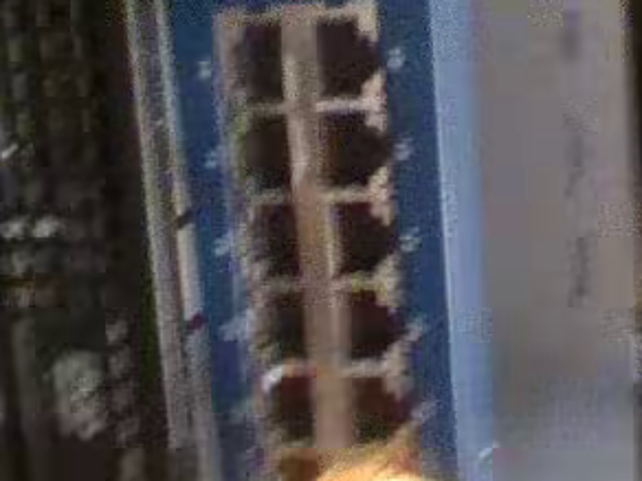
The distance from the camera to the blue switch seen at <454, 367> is 21 cm.
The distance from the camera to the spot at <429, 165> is 21 cm.
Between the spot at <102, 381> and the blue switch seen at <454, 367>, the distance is 6 cm.
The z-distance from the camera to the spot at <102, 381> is 21 cm.
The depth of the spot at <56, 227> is 21 cm.
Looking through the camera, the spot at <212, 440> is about 22 cm away.
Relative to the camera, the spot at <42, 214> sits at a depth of 21 cm.
